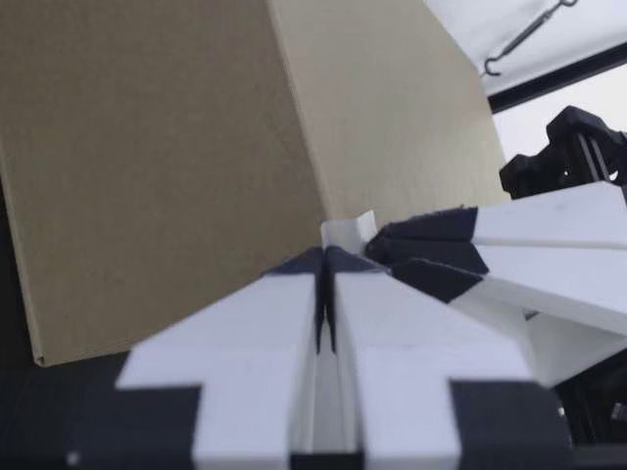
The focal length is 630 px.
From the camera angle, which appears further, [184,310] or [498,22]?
[498,22]

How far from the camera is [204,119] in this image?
7.44 inches

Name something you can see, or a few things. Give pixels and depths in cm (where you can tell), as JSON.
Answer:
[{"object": "tape", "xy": [349, 231]}, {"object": "box", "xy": [147, 166], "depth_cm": 19.9}]

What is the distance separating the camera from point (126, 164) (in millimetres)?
203

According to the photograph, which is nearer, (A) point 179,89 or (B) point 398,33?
(A) point 179,89

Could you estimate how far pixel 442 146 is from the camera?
12.40 inches

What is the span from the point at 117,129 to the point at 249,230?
62 mm

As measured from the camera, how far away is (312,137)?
17.7 centimetres

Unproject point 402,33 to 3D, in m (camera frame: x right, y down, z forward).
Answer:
(0.035, -0.101, 0.317)

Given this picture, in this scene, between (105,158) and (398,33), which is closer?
(105,158)

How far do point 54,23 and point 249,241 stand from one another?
0.11 meters

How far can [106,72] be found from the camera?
0.686ft

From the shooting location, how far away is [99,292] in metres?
0.21

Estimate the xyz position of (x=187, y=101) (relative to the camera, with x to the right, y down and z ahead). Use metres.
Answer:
(-0.045, -0.040, 0.193)

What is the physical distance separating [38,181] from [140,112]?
5.0 centimetres

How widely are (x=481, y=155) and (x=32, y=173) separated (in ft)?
0.91

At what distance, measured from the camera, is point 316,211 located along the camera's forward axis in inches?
6.82

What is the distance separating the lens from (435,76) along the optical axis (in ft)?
1.17
